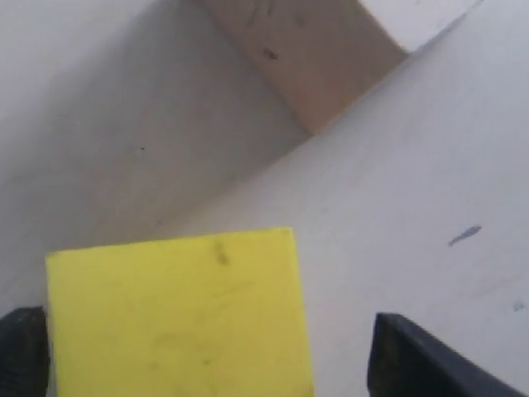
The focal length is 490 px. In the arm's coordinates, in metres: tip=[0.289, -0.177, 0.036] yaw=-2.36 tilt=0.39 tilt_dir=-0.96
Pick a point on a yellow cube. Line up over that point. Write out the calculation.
Yellow cube: pixel (177, 377)
Spot straight below the gripper: (216, 346)
Gap right in the picture ≈ -0.009 m
Gap up in the picture ≈ -0.006 m
Picture right, in the arm's axes = (cos(yaw), sin(yaw)) = (cos(-2.36), sin(-2.36)) = (-0.710, -0.704)
Picture up, in the arm's axes = (-sin(yaw), cos(yaw)) = (0.704, -0.710)
Move = gap right × picture right + gap up × picture up = -0.009 × (-0.710, -0.704) + (-0.006) × (0.704, -0.710) = (0.002, 0.011) m
Goal = tip + move = (0.289, -0.177) + (0.002, 0.011) = (0.291, -0.166) m
Length of the move = √(0.002² + 0.011²) = 0.011 m
Lined up already (within 0.02 m)? 0.011 < 0.02, so yes
